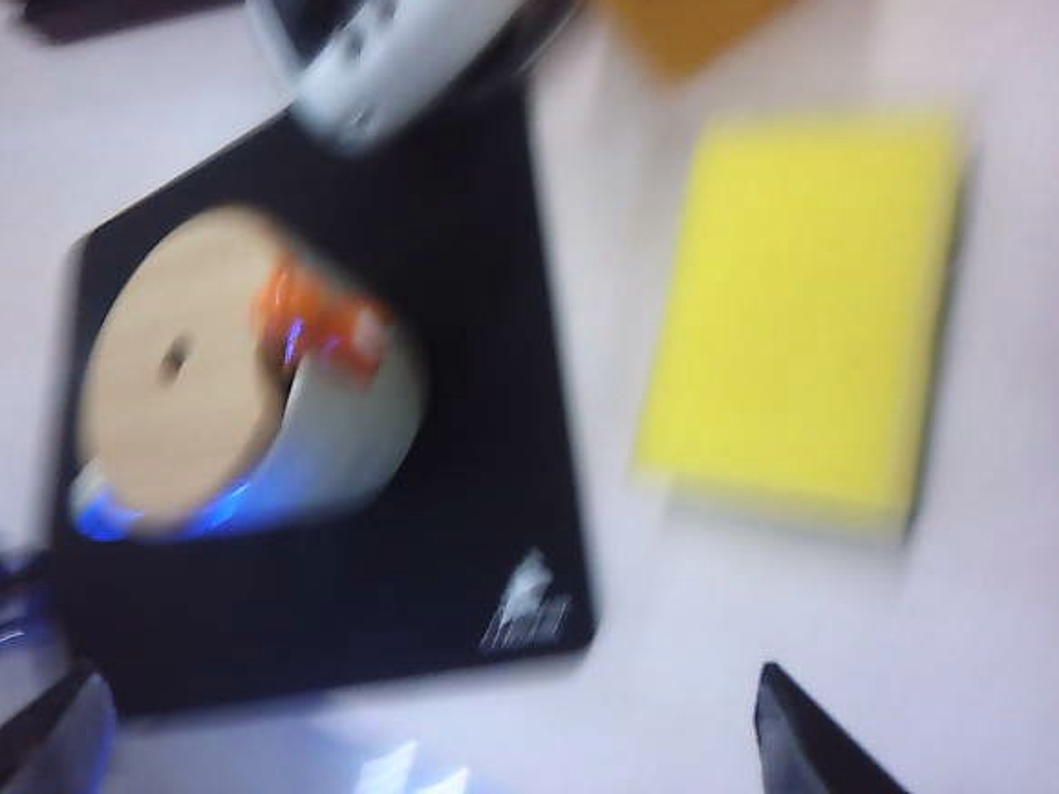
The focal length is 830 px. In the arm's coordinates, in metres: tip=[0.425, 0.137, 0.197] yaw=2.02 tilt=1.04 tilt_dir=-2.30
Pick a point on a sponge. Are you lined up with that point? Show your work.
Sponge: at (785, 408)
Going straight down, the gripper lands at: (812, 686)
Error right in the image ≈ 0.010 m (measured in the arm's xy plane; from this camera angle, the point appears left of the landing spot)
Error up in the image ≈ 0.065 m
Image right, in the arm's axes = (cos(yaw), sin(yaw)) = (cos(2.02), sin(2.02)) = (-0.434, 0.901)
Image up, in the arm's axes = (-sin(yaw), cos(yaw)) = (-0.901, -0.434)
Move = error right × image right + error up × image up = 0.010 × (-0.434, 0.901) + 0.065 × (-0.901, -0.434) = (-0.063, -0.019) m
Goal = tip + move = (0.425, 0.137) + (-0.063, -0.019) = (0.362, 0.118) m
Length of the move = √((-0.063)² + (-0.019)²) = 0.066 m
Lined up (within 0.02 m)? 0.066 ≥ 0.02, so no
